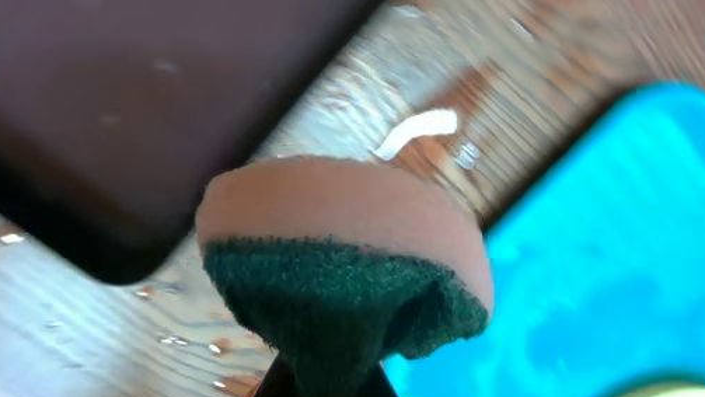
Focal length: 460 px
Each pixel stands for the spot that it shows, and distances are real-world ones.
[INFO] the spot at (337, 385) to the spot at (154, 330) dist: 227 millimetres.
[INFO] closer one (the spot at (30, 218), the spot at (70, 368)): The spot at (30, 218).
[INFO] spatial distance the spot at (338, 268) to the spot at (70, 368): 265 millimetres.
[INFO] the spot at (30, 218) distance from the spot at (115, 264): 44 millimetres.
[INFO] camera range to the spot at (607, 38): 272 millimetres.
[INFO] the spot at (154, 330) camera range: 261 millimetres.
